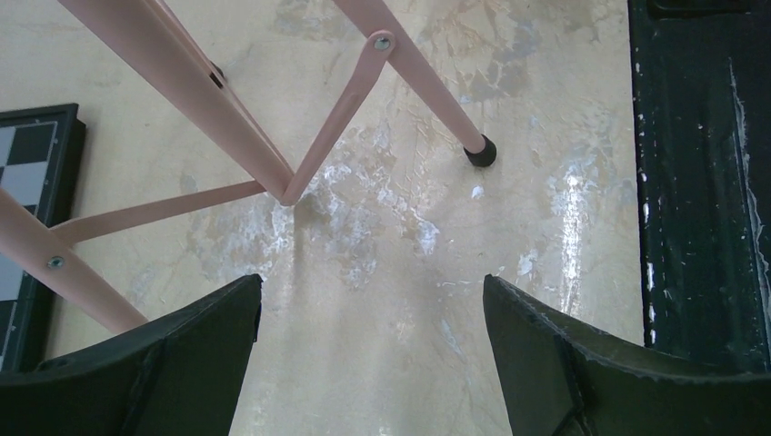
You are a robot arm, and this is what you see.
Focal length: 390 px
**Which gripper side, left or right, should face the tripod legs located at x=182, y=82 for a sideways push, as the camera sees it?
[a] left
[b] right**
a

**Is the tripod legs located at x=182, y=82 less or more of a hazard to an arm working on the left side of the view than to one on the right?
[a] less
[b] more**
b

